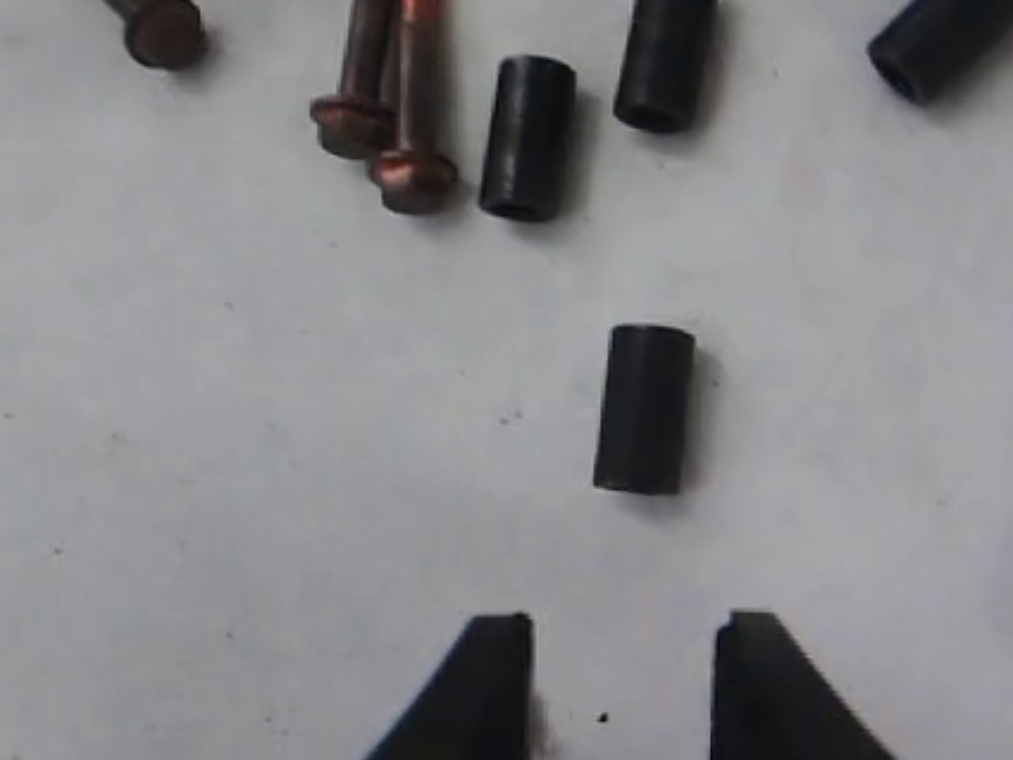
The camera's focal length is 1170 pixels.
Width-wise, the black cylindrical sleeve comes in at 18 millimetres.
